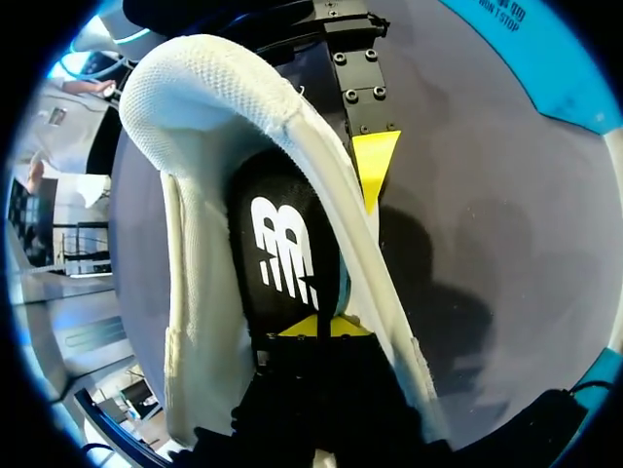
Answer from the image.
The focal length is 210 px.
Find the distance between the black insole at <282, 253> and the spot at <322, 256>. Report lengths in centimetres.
My estimate is 2.1 cm.
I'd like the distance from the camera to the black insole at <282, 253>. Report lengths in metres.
Looks like 0.103 m.
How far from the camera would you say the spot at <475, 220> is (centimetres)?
11.0 cm from the camera.
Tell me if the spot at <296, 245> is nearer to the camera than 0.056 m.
no
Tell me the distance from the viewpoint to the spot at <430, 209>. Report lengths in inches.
It's 4.6 in away.
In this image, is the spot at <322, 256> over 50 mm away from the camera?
yes
